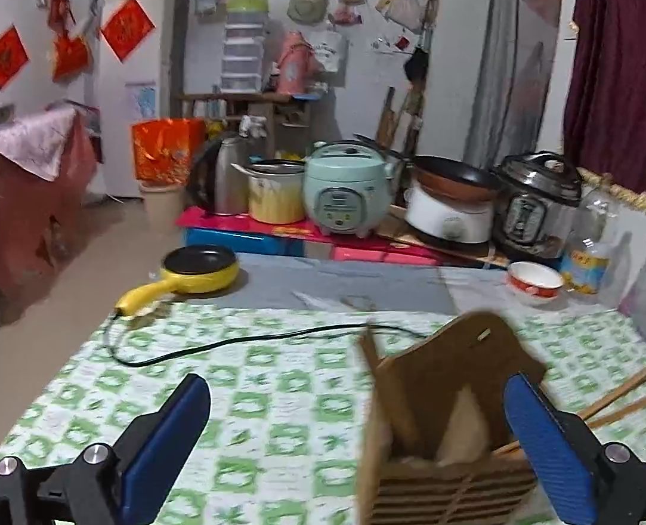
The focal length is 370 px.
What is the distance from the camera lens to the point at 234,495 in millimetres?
276

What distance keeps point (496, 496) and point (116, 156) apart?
2667mm

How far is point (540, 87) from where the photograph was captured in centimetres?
183.8

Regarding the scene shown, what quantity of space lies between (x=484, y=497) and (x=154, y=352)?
0.432 m

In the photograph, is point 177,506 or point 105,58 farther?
point 105,58

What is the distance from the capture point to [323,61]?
2014mm

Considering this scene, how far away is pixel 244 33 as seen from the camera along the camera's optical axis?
1717 mm

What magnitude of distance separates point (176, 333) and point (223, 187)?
55.6 cm

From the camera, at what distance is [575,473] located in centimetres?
5.8

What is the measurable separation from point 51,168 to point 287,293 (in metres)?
1.375

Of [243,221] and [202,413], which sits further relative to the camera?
[243,221]

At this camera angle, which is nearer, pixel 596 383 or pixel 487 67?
pixel 596 383

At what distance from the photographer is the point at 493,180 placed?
864mm

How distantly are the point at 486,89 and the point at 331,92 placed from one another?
3.195 feet

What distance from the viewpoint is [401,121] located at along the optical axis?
2.165 metres

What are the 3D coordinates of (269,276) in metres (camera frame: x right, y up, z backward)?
(-0.105, -0.027, -0.722)

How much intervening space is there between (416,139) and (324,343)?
1945 mm

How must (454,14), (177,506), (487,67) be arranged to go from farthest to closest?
(487,67) → (454,14) → (177,506)

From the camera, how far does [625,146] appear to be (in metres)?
0.652

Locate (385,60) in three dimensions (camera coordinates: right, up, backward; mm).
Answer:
(368, 1283, -2052)

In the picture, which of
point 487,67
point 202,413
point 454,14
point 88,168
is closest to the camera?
point 202,413

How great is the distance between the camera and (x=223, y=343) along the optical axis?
492 mm

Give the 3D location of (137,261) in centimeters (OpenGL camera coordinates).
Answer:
(-90.5, 1.0, -162.6)
